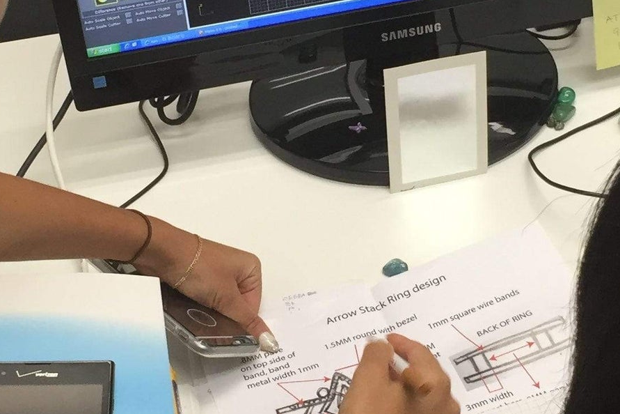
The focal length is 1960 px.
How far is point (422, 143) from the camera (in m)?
1.358
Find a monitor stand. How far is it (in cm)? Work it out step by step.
Pixel: (355, 113)
Edges: (255, 128), (556, 76)
Span in the image = √((556 - 255)² + (128 - 76)²) = 305 px
Physical span ≈ 22.2 cm
Distance from the camera = focal length · physical span / span in the image = 1960 · 22.2 / 305 = 142.7 cm
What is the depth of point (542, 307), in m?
1.255
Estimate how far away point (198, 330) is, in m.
1.236
